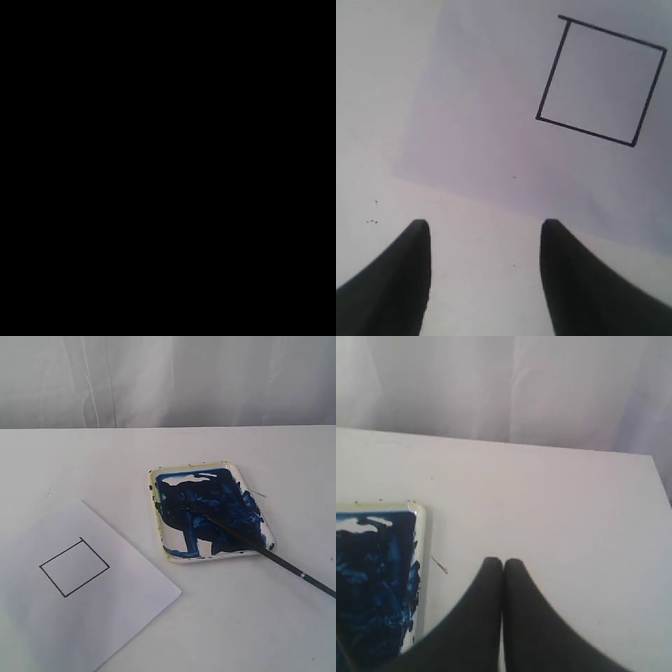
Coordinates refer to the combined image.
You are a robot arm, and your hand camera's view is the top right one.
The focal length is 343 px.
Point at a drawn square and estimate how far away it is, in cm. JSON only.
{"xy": [601, 79], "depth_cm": 27.3}
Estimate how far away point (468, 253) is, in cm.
27.3
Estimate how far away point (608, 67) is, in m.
0.273
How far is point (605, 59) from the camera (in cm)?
27.3
